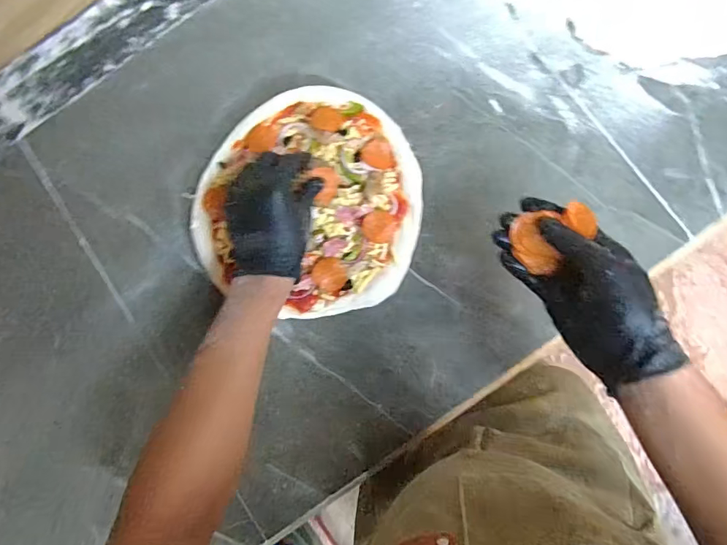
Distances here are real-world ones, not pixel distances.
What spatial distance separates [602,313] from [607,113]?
0.309m

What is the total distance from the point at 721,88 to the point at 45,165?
0.852 m

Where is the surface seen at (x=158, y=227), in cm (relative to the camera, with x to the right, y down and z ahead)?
(-26.1, -5.8, 58.5)

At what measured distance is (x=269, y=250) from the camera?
482mm

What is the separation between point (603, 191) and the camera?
555 millimetres

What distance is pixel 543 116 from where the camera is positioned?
0.564 m

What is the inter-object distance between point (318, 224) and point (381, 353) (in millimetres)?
170

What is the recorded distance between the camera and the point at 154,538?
1.252 feet

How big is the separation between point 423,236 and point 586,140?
0.225 m

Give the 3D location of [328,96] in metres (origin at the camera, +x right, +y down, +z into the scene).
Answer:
(-0.045, -0.221, 0.574)

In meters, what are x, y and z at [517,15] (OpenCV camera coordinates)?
(0.191, -0.321, 0.575)

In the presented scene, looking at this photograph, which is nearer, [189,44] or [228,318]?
[228,318]

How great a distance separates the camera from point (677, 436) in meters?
0.353

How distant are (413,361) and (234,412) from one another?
8.62 inches

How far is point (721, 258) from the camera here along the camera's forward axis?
141.8cm

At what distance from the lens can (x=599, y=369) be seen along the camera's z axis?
0.385 m

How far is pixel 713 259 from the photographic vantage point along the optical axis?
1.421 metres

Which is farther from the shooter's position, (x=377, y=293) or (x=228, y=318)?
(x=377, y=293)

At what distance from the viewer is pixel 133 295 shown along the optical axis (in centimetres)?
57.9

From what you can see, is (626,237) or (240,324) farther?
(626,237)

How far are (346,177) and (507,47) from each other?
26.0 cm
